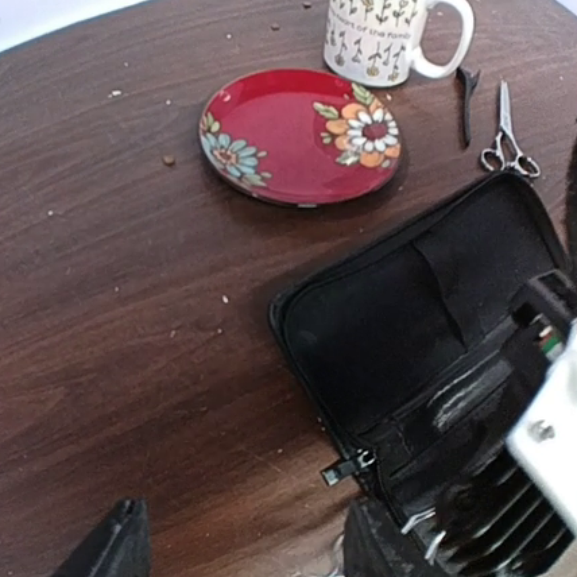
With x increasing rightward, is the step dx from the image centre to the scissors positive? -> Yes
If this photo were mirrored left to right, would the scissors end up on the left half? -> Yes
